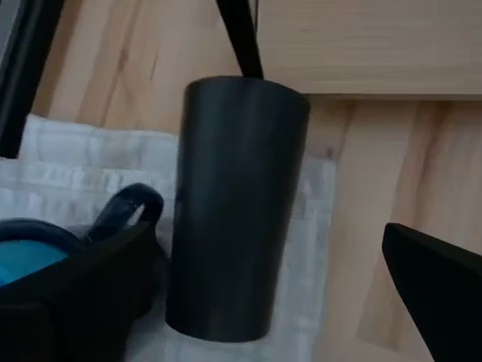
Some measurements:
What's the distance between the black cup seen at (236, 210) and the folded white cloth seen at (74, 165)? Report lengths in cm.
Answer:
15.1 cm.
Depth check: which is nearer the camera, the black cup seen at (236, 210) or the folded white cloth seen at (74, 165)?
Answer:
The black cup.
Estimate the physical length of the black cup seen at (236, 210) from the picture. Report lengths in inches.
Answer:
5.4 in.
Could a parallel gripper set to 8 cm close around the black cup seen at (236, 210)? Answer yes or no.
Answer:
Yes.
